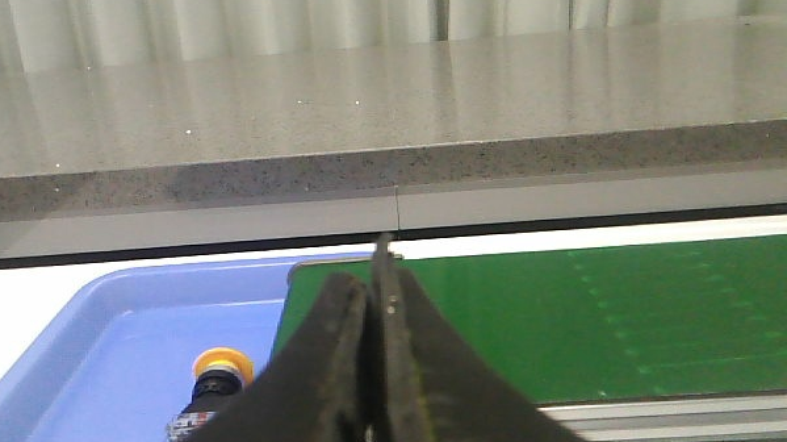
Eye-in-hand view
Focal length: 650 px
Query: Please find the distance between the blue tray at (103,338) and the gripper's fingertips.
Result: 43.4 cm
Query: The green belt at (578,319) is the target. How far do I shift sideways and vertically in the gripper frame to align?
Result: Right by 11.9 cm / down by 13.2 cm
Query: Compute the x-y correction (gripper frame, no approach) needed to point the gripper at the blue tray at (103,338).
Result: Left by 19.4 cm / down by 22.1 cm
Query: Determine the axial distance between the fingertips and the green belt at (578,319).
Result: 20.7 cm
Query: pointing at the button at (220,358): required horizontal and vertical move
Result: Left by 8.9 cm / down by 18.3 cm
